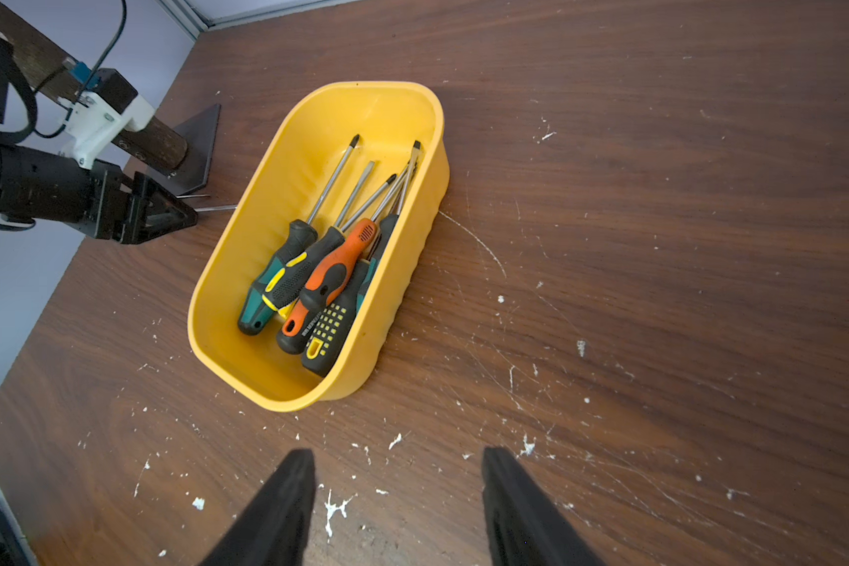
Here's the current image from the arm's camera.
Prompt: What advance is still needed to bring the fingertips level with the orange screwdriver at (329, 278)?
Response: 174 mm forward.

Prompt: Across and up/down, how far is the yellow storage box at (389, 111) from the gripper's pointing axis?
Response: It's 3 mm right and 78 mm up.

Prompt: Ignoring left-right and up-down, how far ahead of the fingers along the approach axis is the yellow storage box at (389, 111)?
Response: 263 mm ahead.

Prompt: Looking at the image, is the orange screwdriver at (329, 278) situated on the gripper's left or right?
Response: My answer: left.

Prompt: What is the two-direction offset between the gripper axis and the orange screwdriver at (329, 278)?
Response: Move the gripper 44 mm left and 32 mm down.

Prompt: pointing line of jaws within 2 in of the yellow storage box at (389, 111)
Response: No

